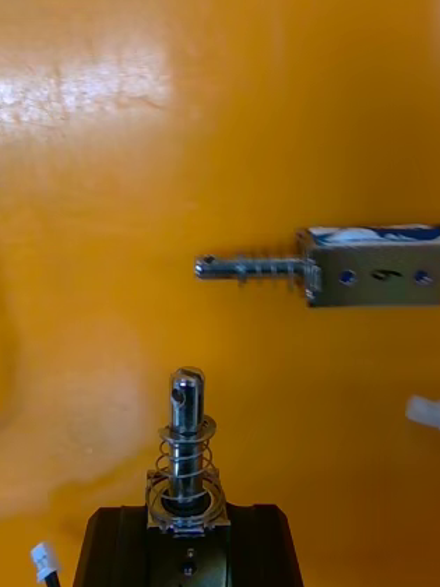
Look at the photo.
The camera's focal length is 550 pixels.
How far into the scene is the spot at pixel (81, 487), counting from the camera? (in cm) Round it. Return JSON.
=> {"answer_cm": 15}
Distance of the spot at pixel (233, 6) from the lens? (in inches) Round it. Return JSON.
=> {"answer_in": 4}
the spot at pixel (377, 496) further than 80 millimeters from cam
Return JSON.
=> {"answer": true}
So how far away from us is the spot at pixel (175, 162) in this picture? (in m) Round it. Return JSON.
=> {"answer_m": 0.12}
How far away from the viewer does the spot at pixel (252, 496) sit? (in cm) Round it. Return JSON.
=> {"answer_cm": 15}
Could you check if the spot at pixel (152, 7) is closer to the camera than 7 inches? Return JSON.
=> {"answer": true}
